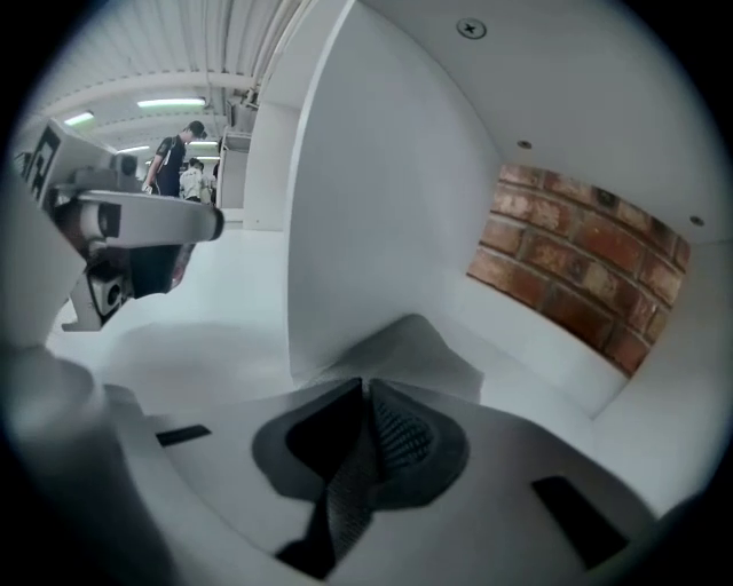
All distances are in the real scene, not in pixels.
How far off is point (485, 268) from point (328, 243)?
11.56 inches

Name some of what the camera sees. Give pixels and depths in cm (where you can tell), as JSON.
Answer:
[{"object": "white shelf", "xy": [196, 345]}, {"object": "grey cloth", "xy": [407, 345]}, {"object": "divider", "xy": [367, 207], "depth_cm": 8.5}]

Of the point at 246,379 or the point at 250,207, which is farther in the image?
the point at 250,207

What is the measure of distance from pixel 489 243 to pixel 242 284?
416 mm

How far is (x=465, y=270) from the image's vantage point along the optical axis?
0.699 ft

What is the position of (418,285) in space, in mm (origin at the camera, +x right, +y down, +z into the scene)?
(45, -7, 154)

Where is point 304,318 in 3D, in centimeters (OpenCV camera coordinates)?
(-3.7, 1.4, 9.5)

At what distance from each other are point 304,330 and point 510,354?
24.5cm

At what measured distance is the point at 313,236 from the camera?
0.076m

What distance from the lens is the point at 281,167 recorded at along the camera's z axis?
0.535 metres

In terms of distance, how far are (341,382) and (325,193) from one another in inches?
4.04

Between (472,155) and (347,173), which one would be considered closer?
(347,173)

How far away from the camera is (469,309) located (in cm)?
22.4

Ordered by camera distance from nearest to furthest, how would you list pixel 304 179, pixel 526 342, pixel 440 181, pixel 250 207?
pixel 304 179 < pixel 440 181 < pixel 526 342 < pixel 250 207

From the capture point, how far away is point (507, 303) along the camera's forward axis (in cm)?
18.3

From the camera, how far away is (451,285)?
0.669 ft

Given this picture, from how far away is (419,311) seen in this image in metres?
0.181

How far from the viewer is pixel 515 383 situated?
14.1cm
